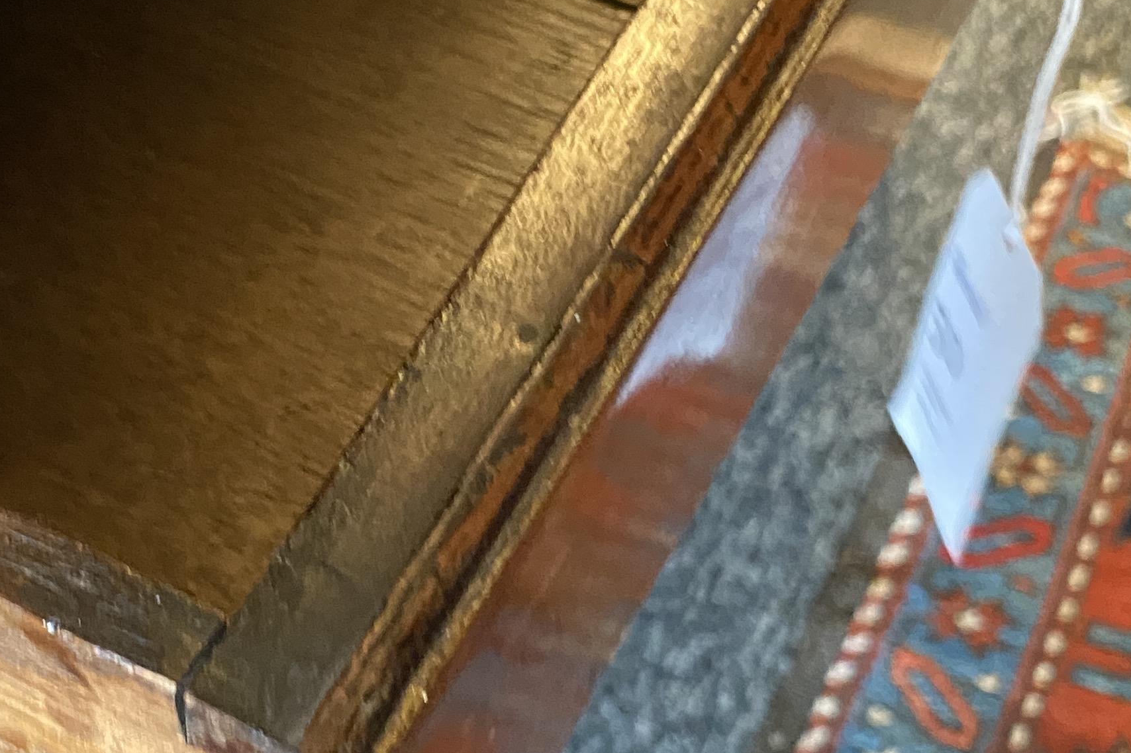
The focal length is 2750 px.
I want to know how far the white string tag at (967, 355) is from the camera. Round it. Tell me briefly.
Along the camera's viewing axis, the white string tag at (967, 355) is 19 in out.
